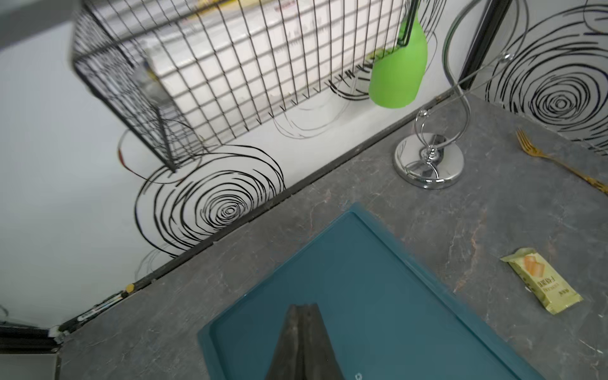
### Give me the depth of pixel (x=468, y=161).
0.483 m.

### Are the camera and pixel (x=155, y=325) more than 0.2 m apart? Return a boolean.
True

### I'm checking: pixel (x=457, y=230) further than 0.8 m from the camera? Return a boolean.
False

### What is the distance between the camera and pixel (x=385, y=139)?
0.561 m.

### How far do you reckon pixel (x=385, y=139) is from pixel (x=132, y=348)?
0.691 m.

### Measure how far pixel (x=296, y=112) and pixel (x=543, y=242) are from each other.
0.501 m.

### Estimate how far from the lens pixel (x=132, y=348) is.
0.392 m.

